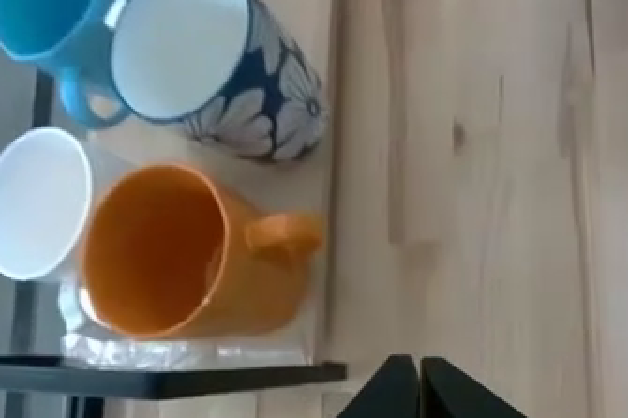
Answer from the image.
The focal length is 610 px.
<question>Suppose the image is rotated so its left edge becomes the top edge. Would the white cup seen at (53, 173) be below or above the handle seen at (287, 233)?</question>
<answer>above</answer>
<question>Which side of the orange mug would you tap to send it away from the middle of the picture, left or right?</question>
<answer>right</answer>
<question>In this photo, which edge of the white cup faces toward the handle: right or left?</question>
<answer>right</answer>
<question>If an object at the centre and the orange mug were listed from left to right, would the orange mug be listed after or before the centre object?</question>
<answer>before</answer>
